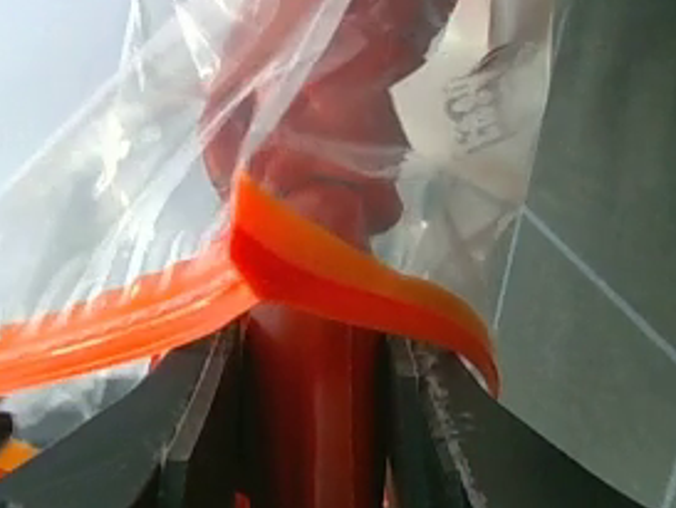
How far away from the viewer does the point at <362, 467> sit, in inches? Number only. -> 4.7
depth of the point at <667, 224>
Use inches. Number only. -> 9.6
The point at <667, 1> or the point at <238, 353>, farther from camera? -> point at <667, 1>
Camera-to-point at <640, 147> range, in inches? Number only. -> 10.0
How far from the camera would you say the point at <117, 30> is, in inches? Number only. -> 29.2
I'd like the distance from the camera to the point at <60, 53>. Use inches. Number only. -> 29.1
